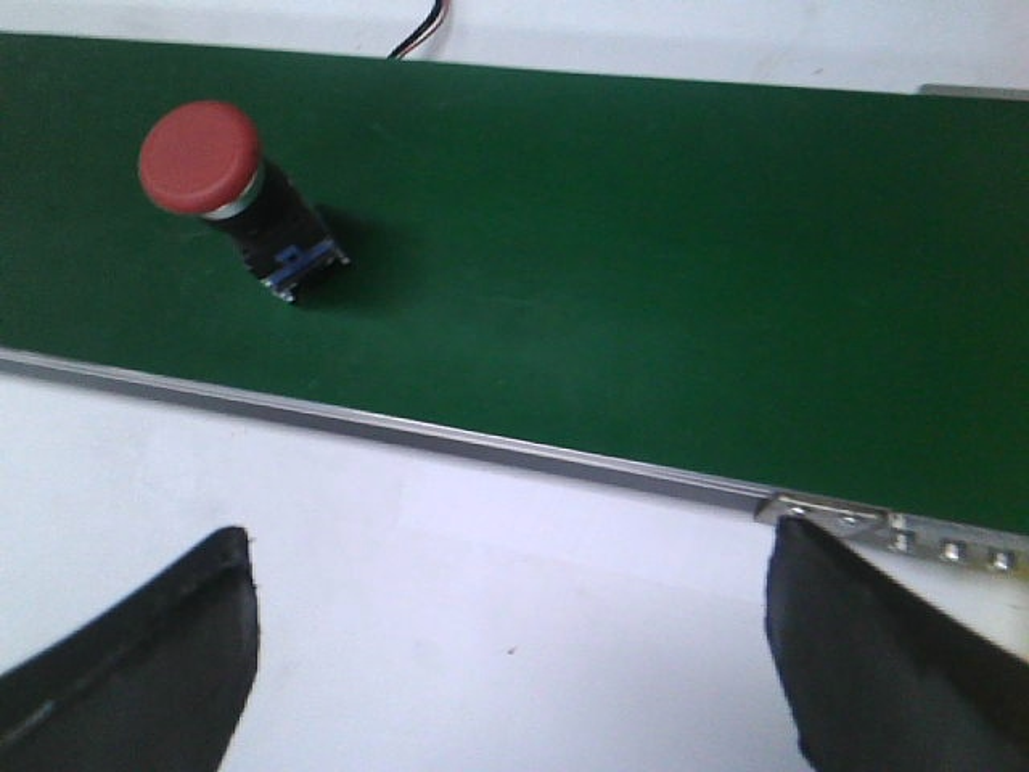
Prompt: Across the image, toward the red button at 201,151, which way does the green conveyor belt at 745,282 need to go? Left or right?
Response: left

Prompt: The green conveyor belt at 745,282 remains still. In the picture, must the red button at 201,151 travel down or up to get to it?
Response: down

